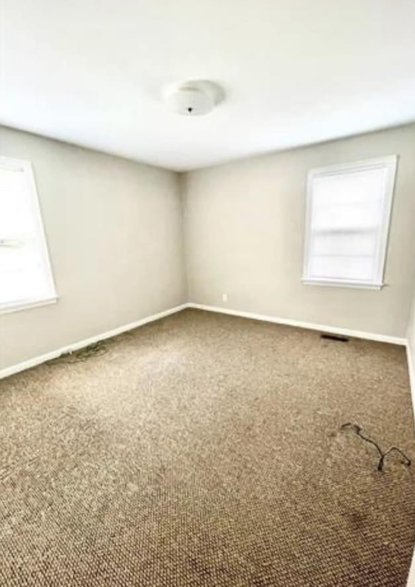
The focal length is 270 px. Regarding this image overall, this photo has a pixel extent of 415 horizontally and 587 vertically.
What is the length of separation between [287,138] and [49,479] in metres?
3.64

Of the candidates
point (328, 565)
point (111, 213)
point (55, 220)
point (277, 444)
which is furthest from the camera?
point (111, 213)

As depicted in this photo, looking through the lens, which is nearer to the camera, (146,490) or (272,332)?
(146,490)

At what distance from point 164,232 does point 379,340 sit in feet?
10.9

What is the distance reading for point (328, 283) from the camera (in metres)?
3.43

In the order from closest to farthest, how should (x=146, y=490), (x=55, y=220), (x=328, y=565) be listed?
(x=328, y=565), (x=146, y=490), (x=55, y=220)

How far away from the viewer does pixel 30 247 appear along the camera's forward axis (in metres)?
2.81

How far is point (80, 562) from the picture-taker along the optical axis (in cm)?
112

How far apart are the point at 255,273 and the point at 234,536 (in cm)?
319

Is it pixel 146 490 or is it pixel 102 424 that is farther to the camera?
pixel 102 424

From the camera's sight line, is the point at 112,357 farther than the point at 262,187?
No

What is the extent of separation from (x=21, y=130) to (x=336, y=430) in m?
3.73

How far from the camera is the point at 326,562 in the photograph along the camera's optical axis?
109 cm

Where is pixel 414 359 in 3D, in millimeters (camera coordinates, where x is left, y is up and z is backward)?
(-1842, -589, -2401)

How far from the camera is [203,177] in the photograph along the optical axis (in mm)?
4209

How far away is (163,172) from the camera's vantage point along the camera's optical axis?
4.16m

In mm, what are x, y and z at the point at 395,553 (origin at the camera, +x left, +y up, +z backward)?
(-786, -1087, -1119)

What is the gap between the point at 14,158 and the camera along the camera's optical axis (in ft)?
8.46

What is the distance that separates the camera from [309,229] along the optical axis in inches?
136

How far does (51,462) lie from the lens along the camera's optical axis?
165 centimetres

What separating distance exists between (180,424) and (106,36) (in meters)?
2.38

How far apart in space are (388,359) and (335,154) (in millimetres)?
2347

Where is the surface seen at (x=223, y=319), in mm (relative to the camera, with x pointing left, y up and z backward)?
(-246, -413, -4185)
